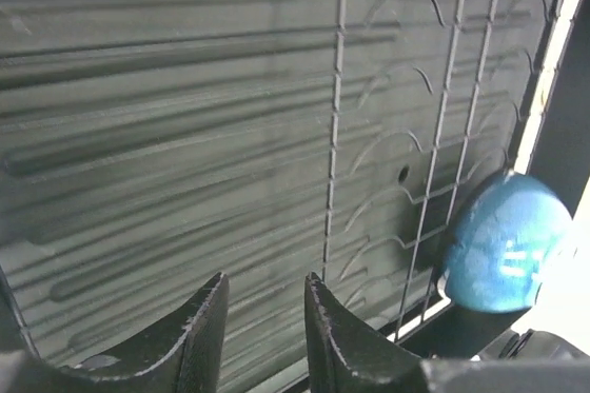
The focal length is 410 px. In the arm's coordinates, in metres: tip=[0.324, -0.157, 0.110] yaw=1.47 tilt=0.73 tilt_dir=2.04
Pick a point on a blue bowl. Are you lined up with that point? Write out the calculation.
Blue bowl: pixel (504, 247)
Going straight down, the gripper lands at: (172, 220)
Gap right in the image ≈ 0.225 m
Gap up in the image ≈ -0.060 m
Image right, in the arm's axes = (cos(yaw), sin(yaw)) = (cos(1.47), sin(1.47)) = (0.101, 0.995)
Image up, in the arm's axes = (-sin(yaw), cos(yaw)) = (-0.995, 0.101)
Move = gap right × image right + gap up × image up = 0.225 × (0.101, 0.995) + (-0.060) × (-0.995, 0.101) = (0.082, 0.218) m
New position = tip + move = (0.324, -0.157) + (0.082, 0.218) = (0.406, 0.061) m
Length of the move = √(0.082² + 0.218²) = 0.233 m
Lined up (within 0.02 m)? 0.233 ≥ 0.02, so no
